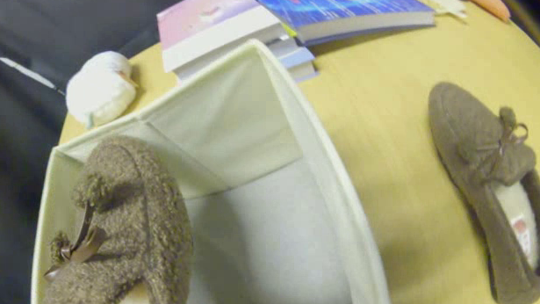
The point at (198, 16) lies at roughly 418 mm from the camera.
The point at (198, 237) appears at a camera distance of 290 mm.
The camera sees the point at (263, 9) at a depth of 361 mm.
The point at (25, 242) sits 479 mm from the camera.
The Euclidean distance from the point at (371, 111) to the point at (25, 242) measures 784 mm.
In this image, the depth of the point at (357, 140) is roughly 323 mm.
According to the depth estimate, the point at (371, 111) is 339 mm from the camera.
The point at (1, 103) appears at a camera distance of 513 mm.
